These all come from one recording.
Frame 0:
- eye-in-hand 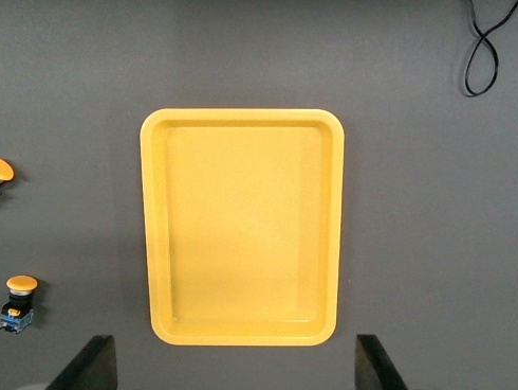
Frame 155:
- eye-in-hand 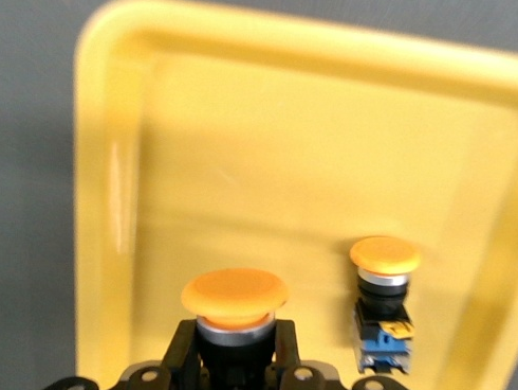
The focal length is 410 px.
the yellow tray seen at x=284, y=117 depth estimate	24 cm
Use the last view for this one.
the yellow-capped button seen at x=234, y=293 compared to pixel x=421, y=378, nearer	The yellow-capped button seen at x=234, y=293
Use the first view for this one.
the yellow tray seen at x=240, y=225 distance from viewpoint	58 cm
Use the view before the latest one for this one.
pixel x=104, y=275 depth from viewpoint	60 cm
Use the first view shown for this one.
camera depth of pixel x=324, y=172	56 cm
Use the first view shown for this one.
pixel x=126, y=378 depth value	63 cm
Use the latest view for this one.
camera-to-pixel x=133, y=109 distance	23 cm
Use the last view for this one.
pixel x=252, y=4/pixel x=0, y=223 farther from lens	Pixel x=0, y=223
